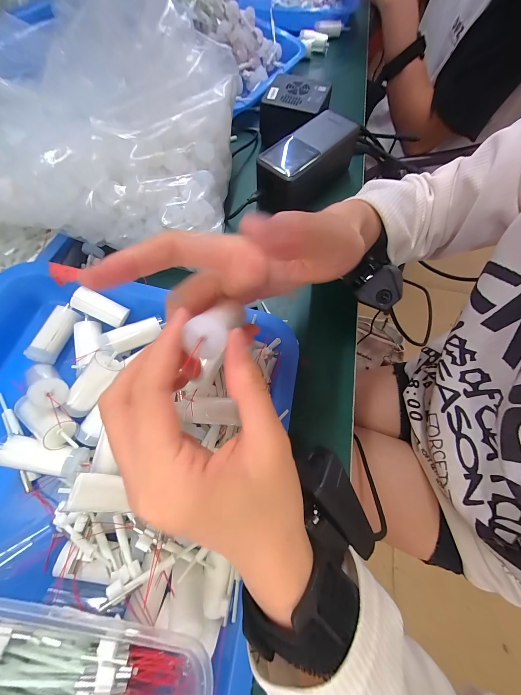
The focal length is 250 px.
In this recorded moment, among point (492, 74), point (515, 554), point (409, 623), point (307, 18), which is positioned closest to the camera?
point (515, 554)

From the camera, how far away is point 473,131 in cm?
46.2

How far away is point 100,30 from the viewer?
0.202m

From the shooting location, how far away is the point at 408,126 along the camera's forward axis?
519mm

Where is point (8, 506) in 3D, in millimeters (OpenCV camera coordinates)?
(-184, 116, 180)

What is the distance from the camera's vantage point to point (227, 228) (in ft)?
0.993

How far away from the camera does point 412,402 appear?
369 mm

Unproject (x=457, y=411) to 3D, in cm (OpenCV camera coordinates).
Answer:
(22.8, 7.4, 28.6)

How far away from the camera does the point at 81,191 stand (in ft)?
0.706

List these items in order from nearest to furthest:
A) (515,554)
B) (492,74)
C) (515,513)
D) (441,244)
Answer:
(515,554), (515,513), (441,244), (492,74)

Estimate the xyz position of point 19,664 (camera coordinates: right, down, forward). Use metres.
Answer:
(-0.116, 0.153, 0.119)

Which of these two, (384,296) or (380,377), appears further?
(380,377)

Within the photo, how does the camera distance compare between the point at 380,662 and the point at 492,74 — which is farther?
the point at 492,74

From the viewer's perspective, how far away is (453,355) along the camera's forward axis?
28.0cm

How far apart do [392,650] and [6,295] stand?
346 mm

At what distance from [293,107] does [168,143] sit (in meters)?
0.183

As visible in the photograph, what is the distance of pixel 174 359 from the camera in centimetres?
10.5

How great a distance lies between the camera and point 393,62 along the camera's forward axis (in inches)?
17.74

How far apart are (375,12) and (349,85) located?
0.124 metres

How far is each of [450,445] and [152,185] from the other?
0.417 meters

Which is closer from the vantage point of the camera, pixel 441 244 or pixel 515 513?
pixel 515 513

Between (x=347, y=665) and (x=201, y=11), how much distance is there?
65.6 centimetres

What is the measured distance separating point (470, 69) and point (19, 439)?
771 mm
